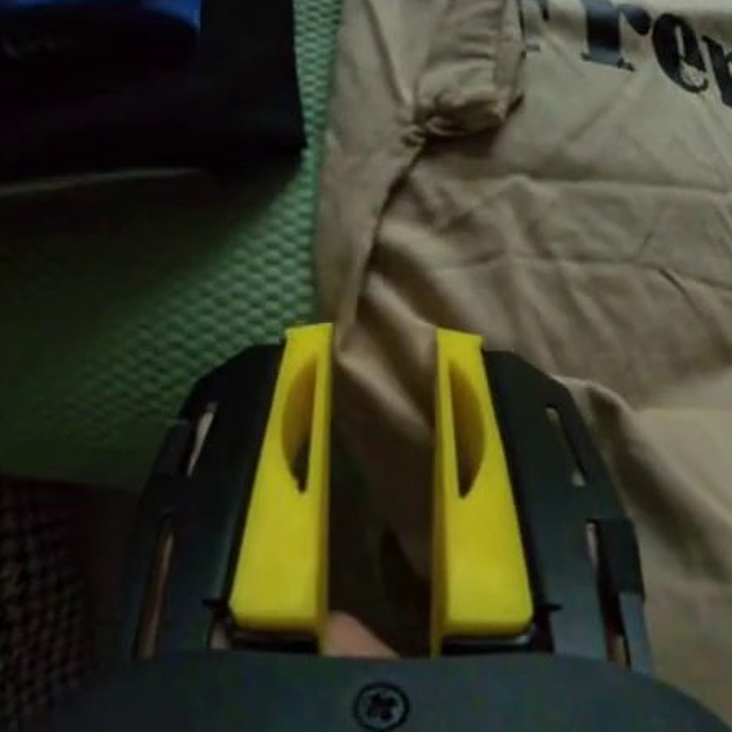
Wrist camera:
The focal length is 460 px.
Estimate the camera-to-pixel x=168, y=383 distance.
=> 0.209 meters
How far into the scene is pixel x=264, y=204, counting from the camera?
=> 0.211 meters
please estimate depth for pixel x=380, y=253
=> 0.214 meters
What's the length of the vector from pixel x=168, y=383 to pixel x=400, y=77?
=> 0.198 meters
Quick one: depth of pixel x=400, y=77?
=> 0.218 meters
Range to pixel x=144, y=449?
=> 0.220 meters
